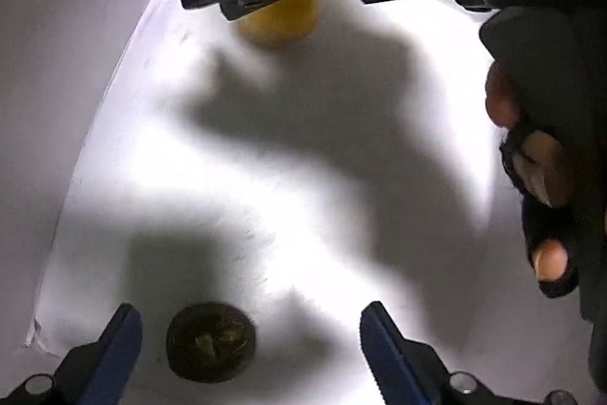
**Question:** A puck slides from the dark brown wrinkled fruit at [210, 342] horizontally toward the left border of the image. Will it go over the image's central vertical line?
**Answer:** No.

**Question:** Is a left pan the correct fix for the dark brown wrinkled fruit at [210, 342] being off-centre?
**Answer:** Yes.

